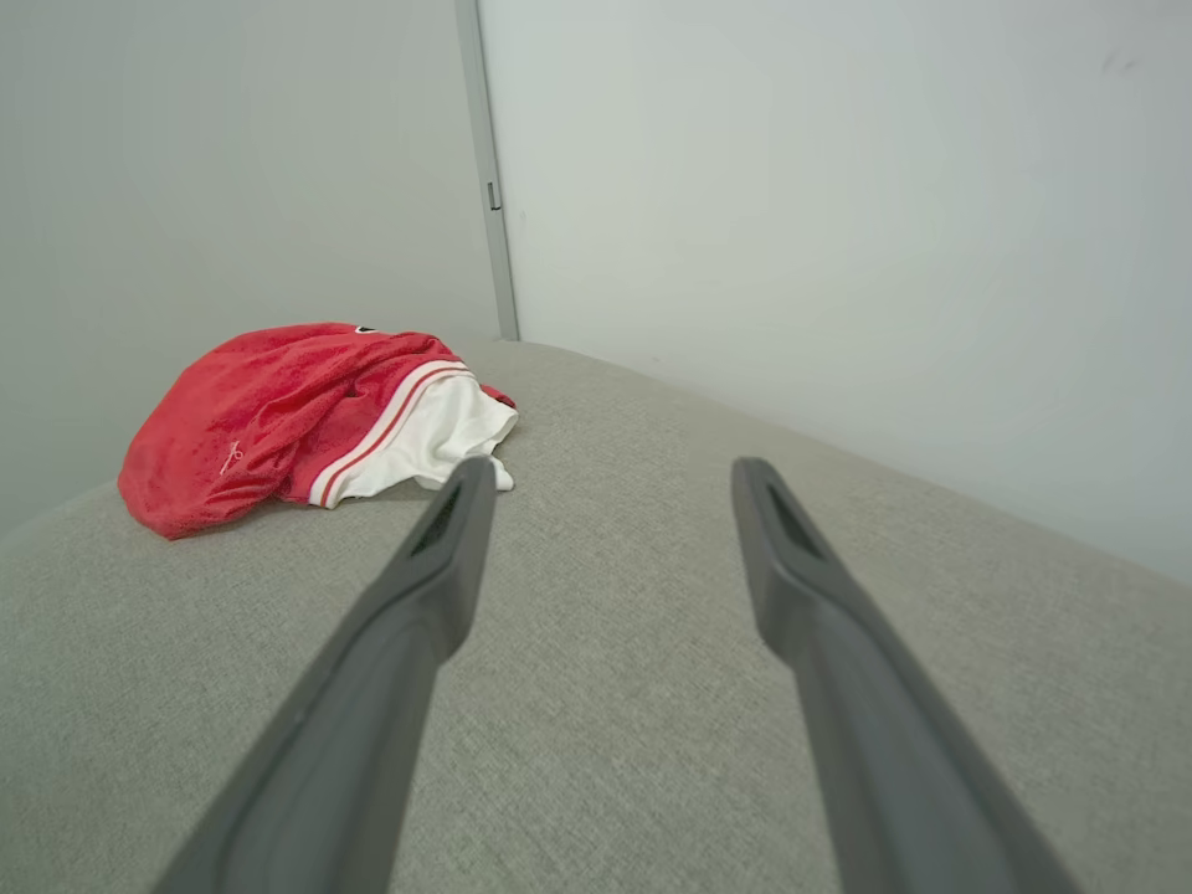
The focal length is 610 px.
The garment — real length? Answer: 24.9 centimeters.
